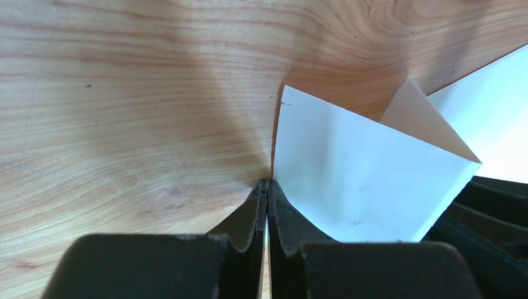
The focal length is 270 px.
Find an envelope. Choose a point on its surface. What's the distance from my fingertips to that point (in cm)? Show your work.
Where the fingertips would meet: pixel (266, 183), depth ≈ 14.9 cm
Envelope: pixel (371, 175), depth ≈ 11.2 cm
Ahead = object depth - fingertip depth = 11.2 - 14.9 = -3.7 cm
Right of the fingertips ≈ 4.4 cm
Down from the fingertips ≈ -0.8 cm
Total distance = √(ahead² + right² + down²) = √((-3.7)² + 4.4² + (-0.8)²) = 5.8 cm
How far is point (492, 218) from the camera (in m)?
0.120
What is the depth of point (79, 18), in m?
0.075
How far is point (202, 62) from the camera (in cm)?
9.6
